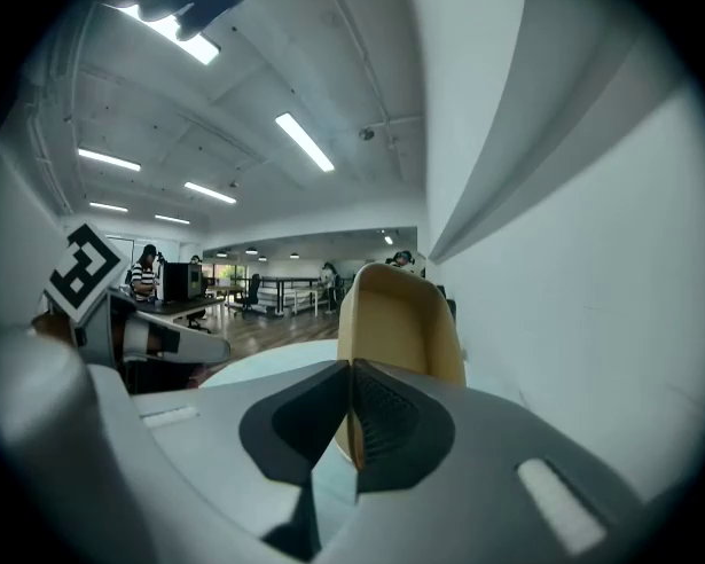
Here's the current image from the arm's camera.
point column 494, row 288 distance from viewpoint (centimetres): 68
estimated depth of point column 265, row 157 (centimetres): 277
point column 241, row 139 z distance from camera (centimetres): 217
